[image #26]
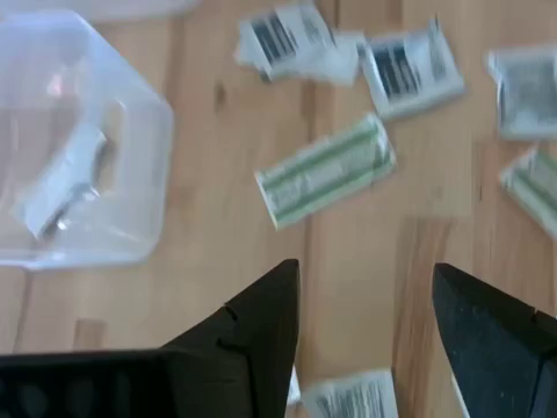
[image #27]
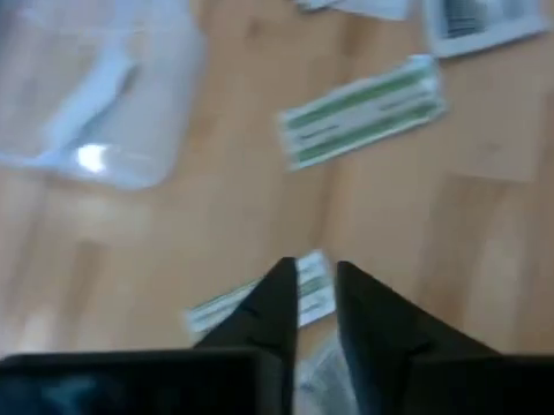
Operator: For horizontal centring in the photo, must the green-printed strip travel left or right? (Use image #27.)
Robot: Left.
